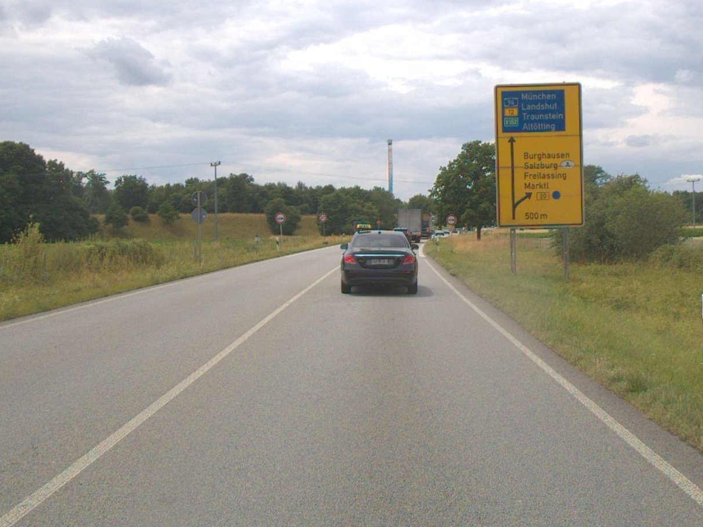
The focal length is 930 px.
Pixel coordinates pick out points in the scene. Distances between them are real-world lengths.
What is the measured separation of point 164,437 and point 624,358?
556 centimetres

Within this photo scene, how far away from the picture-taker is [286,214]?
6700cm

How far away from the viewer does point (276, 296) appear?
21.8 m

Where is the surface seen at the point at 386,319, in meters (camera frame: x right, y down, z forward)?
(0.62, 0.92, 16.14)

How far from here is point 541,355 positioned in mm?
11558

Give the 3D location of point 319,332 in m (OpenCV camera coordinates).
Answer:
(-0.47, 0.99, 14.20)

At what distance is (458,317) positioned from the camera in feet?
54.1

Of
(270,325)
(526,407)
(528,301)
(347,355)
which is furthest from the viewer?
(528,301)

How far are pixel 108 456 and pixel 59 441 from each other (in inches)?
24.5

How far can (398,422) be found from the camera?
7.56 m

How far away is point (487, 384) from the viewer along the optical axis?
939 centimetres

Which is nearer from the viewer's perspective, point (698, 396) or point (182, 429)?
point (182, 429)

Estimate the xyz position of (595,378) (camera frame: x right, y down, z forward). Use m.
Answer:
(2.56, 1.15, 9.70)

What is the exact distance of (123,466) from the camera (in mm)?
6228

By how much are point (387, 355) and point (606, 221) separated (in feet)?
93.6

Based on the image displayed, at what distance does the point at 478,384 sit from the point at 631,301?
38.3ft

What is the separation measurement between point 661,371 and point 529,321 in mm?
5431

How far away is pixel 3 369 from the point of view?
417 inches

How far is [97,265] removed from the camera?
3550cm

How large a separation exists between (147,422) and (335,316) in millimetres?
9376

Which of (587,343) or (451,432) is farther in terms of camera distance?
(587,343)

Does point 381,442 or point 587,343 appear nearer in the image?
point 381,442

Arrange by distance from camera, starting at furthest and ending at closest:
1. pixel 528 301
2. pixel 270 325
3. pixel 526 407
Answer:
pixel 528 301
pixel 270 325
pixel 526 407
